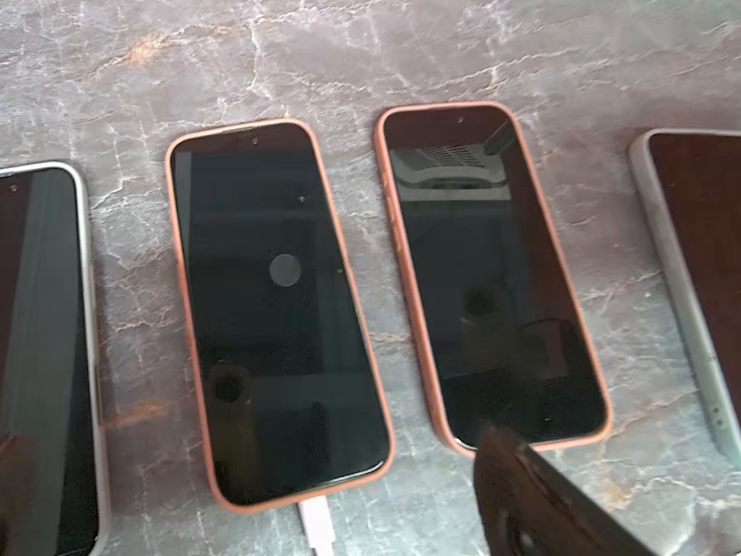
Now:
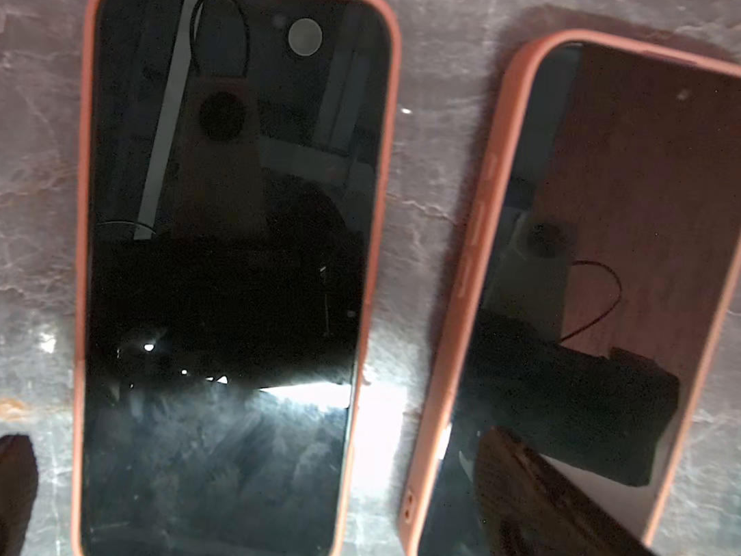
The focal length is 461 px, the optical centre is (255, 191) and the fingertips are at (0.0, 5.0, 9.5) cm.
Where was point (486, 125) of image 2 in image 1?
[375, 165]
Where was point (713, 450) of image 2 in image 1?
[619, 314]
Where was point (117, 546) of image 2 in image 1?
[244, 485]
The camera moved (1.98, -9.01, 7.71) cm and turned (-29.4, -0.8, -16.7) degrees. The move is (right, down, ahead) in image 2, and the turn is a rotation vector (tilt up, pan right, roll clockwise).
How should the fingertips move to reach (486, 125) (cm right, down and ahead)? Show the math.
In image 1: (375, 165)
Lens distortion: small
With the camera's turn undone = (375, 165) rotated by (29.4, 0.8, 16.7) degrees = (443, -54)
Disparity in y = -54 - 125 = -179 px
Pixels from centre = -54 - 191 = -245 px
Depth = (focal length * move down - pixels from centre * move ahead) / disparity = (461 * (-9.01) - (-245) * 7.71) / (-179) = (-4153.61 - (-1888.95)) / (-179) = -2264.66 / (-179) = 12.7 cm
Right of the camera = (x - centre x) * depth / focal length = (486 - 255) * 12.7 / 461 = 6.4 cm
Down from the camera = (y - centre y) * depth / focal length = (125 - 191) * 12.7 / 461 = -1.8 cm
Offset = (right, down, depth) - fingertips = (6.4, -1.8, 12.7) - (0.0, 5.0, 9.5) = (6.4, -6.8, 3.2) cm
Between the fingers? no
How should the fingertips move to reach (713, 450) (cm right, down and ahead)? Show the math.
In image 1: (619, 314)
Lens distortion: small
With the camera's turn undone = (619, 314) rotated by (29.4, 0.8, 16.7) degrees = (594, 173)
Disparity in y = 173 - 450 = -277 px
Pixels from centre = 173 - 191 = -18 px
Depth = (focal length * move down - pixels from centre * move ahead) / disparity = (461 * (-9.01) - (-18) * 7.71) / (-277) = (-4153.61 - (-138.78)) / (-277) = -4014.83 / (-277) = 14.5 cm
Right of the camera: about 14.5 cm
Down from the camera: about 7.7 cm
Offset = (right, down, depth) - fingertips = (14.5, 7.7, 14.5) - (0.0, 5.0, 9.5) = (14.5, 2.7, 5.0) cm
Between the fingers? no
